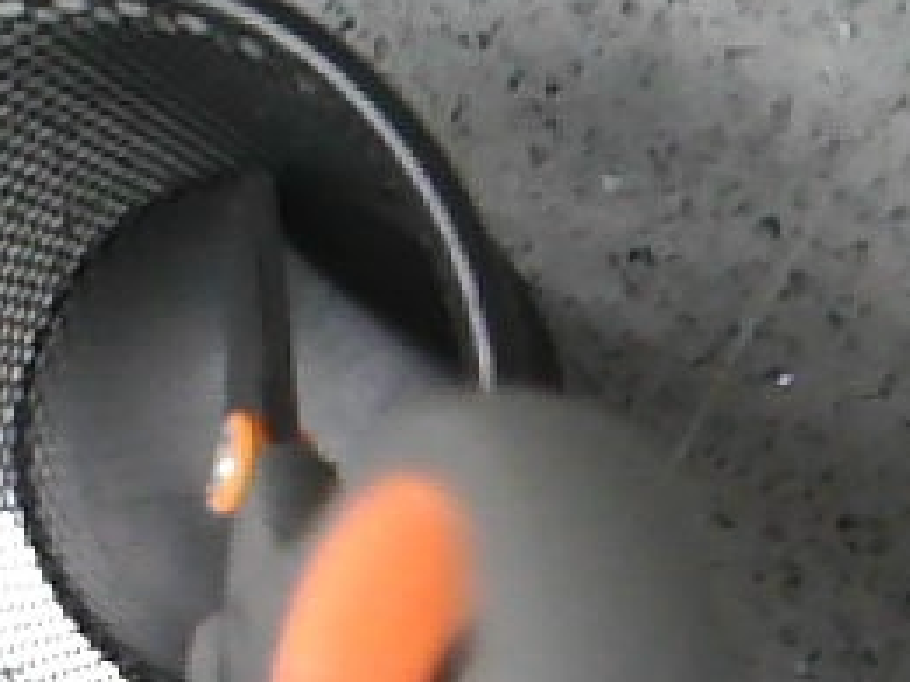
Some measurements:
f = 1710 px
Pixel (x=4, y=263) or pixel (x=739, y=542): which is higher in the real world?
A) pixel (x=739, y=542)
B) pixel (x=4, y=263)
B
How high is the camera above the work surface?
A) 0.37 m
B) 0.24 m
B
